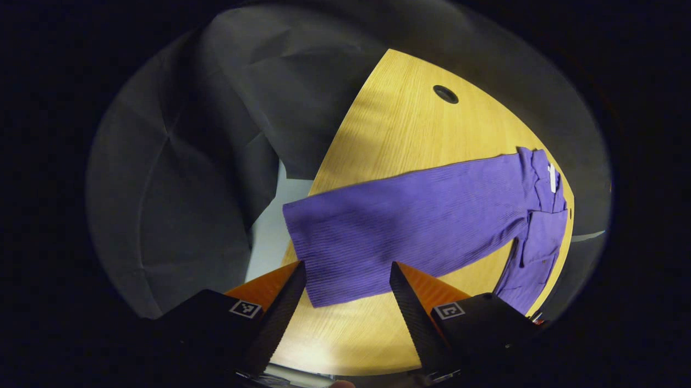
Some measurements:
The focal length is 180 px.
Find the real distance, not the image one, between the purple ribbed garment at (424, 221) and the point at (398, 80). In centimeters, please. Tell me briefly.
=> Somewhere around 26.8 centimeters.
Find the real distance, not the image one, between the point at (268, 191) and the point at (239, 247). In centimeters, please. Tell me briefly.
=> Somewhere around 29.4 centimeters.
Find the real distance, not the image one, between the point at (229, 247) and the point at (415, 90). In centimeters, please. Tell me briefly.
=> Somewhere around 68.3 centimeters.
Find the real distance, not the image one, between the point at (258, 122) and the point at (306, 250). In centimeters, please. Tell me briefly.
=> Somewhere around 46.2 centimeters.
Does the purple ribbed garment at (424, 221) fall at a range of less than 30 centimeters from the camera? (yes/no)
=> Yes
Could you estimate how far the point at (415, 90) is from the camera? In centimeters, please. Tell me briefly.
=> 23.4 centimeters.
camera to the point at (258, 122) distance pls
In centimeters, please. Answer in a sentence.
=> That's 43.4 centimeters.
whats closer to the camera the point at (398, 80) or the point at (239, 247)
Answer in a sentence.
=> It's the point at (398, 80).
